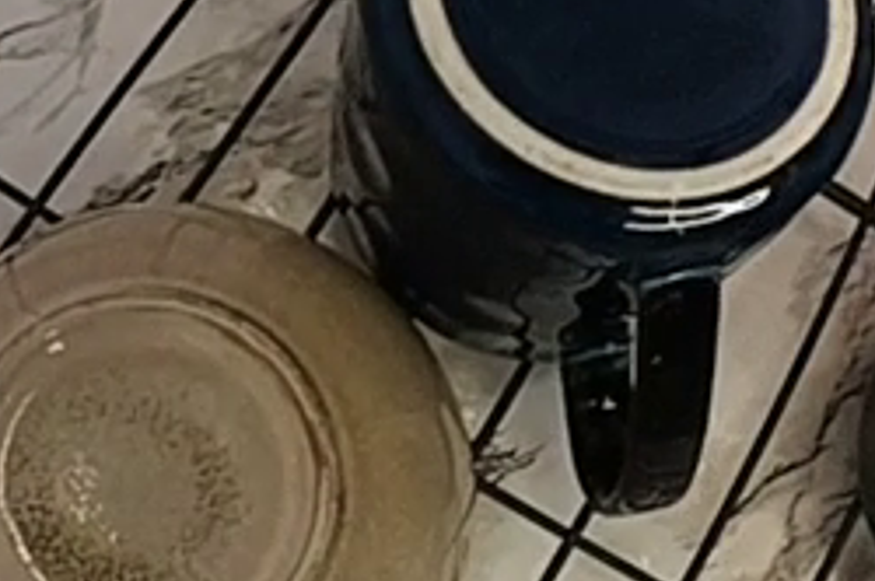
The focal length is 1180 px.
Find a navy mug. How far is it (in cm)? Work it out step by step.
Location: (610, 54)
Opposite edges: (350, 8), (785, 218)
Size in pixels = sqrt((785 - 350)^2 + (218 - 8)^2) = 483 px
True size: about 7.1 cm
Distance = focal length * true size / size in pixels = 1180 * 7.1 / 483 = 17.3 cm
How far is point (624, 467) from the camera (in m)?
0.199
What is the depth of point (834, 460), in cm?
26.6
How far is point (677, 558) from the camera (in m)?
0.257
